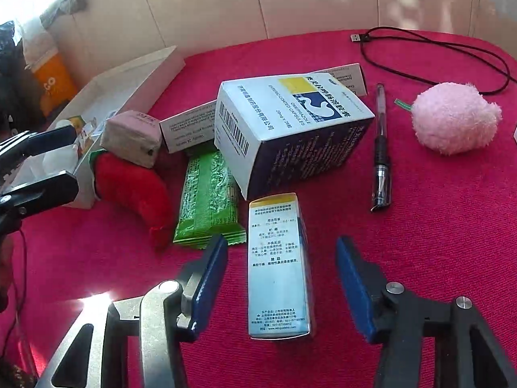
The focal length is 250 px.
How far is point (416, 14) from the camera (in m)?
0.313
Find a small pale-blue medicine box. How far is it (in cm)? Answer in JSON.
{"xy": [279, 268], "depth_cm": 10.2}
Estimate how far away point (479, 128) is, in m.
0.132
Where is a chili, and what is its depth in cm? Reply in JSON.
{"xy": [135, 187], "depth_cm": 16.7}
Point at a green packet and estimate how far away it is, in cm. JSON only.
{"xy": [209, 195], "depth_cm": 17.0}
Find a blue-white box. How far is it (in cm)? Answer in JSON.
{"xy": [292, 127], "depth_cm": 11.5}
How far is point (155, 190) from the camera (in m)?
0.168
